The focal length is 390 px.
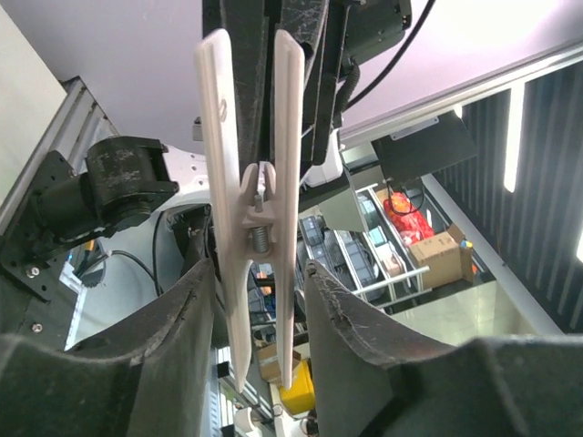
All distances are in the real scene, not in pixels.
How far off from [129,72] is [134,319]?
0.652m

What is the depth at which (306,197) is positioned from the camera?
556mm

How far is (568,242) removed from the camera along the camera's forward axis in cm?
347.9

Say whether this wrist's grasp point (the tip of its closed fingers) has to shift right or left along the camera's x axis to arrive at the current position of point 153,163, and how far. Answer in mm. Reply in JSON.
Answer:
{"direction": "left", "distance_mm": 131}

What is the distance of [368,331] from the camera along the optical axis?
8.0 centimetres

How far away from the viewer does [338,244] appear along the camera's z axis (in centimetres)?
458.7

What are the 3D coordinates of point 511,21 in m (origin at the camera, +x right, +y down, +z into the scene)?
(0.378, -0.341, 0.701)

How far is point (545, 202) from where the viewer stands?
141.41 inches

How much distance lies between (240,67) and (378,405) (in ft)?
0.477

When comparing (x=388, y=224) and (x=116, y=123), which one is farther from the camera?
(x=388, y=224)

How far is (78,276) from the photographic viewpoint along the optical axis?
441 millimetres

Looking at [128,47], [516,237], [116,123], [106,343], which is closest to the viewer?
[106,343]

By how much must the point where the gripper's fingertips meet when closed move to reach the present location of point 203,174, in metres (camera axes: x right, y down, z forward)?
(-0.090, -0.069, 0.299)

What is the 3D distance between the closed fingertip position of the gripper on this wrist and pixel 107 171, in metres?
0.278

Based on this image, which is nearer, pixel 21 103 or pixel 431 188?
pixel 21 103

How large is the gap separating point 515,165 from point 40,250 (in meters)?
4.146

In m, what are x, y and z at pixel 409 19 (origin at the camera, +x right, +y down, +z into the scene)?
(0.078, -0.133, 0.267)

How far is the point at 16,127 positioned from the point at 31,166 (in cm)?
4.8

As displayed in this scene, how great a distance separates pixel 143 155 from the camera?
384 mm

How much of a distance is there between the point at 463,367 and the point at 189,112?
72.4 cm

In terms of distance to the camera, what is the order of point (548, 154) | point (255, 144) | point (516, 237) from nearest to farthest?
1. point (255, 144)
2. point (548, 154)
3. point (516, 237)

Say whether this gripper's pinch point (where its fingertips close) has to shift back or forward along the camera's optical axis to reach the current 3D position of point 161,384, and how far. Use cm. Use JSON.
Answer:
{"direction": "back", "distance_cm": 8.4}

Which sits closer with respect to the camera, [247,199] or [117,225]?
[247,199]

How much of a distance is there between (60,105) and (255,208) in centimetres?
55.1

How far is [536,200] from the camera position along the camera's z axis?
145.05 inches

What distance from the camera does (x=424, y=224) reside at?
442.1 centimetres

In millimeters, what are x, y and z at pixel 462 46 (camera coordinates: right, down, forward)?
(303, -306, 718)
